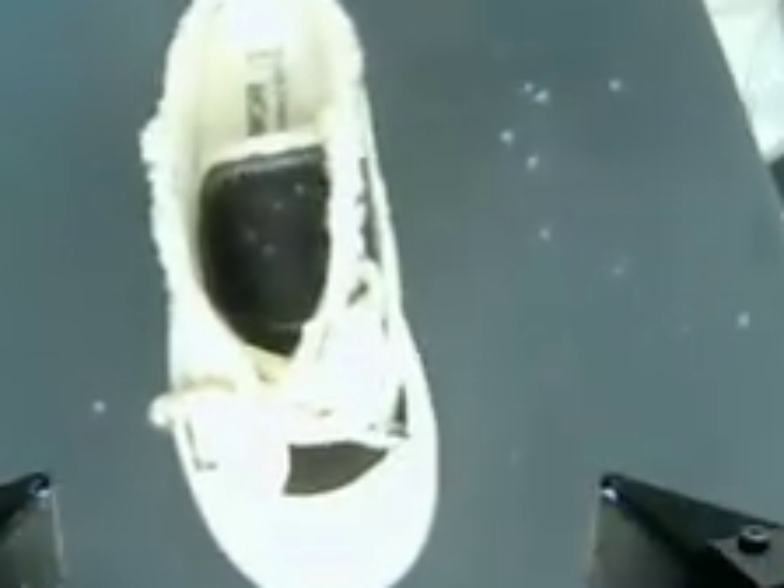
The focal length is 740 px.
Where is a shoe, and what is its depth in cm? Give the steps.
Location: (295, 407)
Edge pixels: (173, 305), (396, 261)
Apparent size = √((396 - 173)² + (305 - 261)²) = 227 px
Physical size ≈ 7.4 cm
Depth = focal length × physical size / apparent size = 740 × 7.4 / 227 = 24.1 cm
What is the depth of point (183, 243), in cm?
23.4
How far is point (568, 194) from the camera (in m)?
0.315
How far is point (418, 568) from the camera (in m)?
0.282
